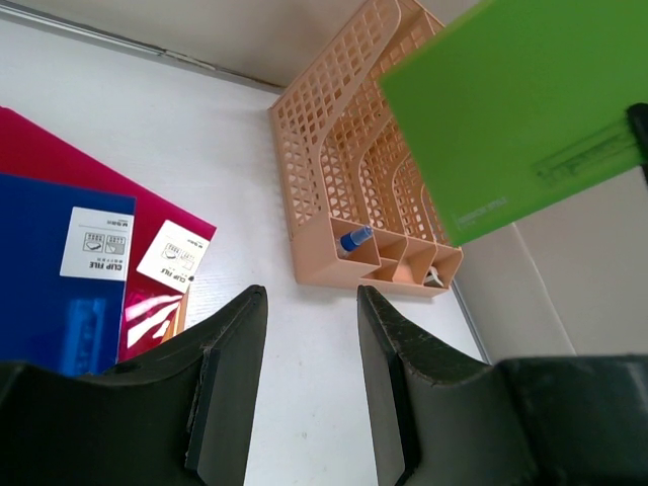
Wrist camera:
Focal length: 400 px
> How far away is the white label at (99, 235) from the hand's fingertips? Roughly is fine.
0.30 m
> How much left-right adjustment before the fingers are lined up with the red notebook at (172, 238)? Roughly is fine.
0.16 m left
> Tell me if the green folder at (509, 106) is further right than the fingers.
yes
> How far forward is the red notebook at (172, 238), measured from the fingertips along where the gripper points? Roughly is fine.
0.20 m
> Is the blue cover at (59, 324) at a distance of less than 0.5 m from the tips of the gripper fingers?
yes
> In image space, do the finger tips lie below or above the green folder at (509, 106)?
below
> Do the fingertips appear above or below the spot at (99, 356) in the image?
above
